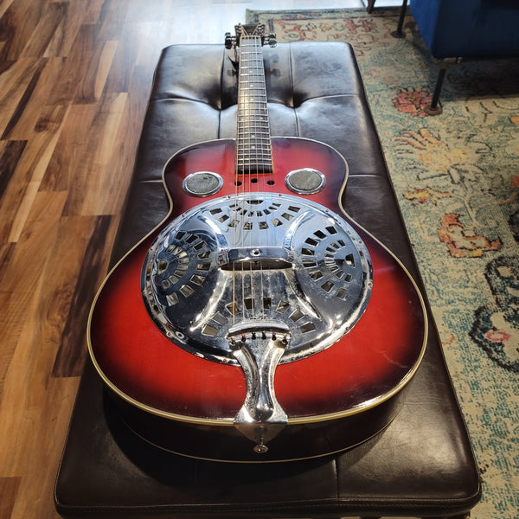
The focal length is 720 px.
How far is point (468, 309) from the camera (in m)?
1.18
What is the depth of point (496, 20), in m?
1.41
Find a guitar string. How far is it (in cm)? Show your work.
Position in the image: (251, 162)
Endpoints: (246, 317), (253, 35)
Apparent size = sqrt((253 - 246)**2 + (317 - 35)**2) = 282 px
True size ~ 43.6 cm
Depth = focal length * true size / apparent size = 720 * 43.6 / 282 = 111.3 cm
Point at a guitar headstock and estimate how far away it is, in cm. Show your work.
Position in the image: (249, 33)
Endpoints: (225, 36), (274, 34)
Apparent size = sqrt((274 - 225)**2 + (36 - 34)**2) = 49 px
True size ~ 8.9 cm
Depth = focal length * true size / apparent size = 720 * 8.9 / 49 = 130.8 cm
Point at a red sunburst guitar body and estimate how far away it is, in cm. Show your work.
Position in the image: (218, 381)
Endpoints: (93, 306), (426, 337)
Apparent size = sqrt((426 - 93)**2 + (337 - 306)**2) = 334 px
True size ~ 39.3 cm
Depth = focal length * true size / apparent size = 720 * 39.3 / 334 = 84.7 cm
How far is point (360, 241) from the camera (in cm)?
94.9
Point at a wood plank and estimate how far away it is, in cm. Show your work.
Position in the image: (82, 287)
Endpoints: (67, 375), (94, 218)
Apparent size = sqrt((94 - 67)**2 + (375 - 218)**2) = 159 px
True size ~ 28.1 cm
Depth = focal length * true size / apparent size = 720 * 28.1 / 159 = 127.2 cm
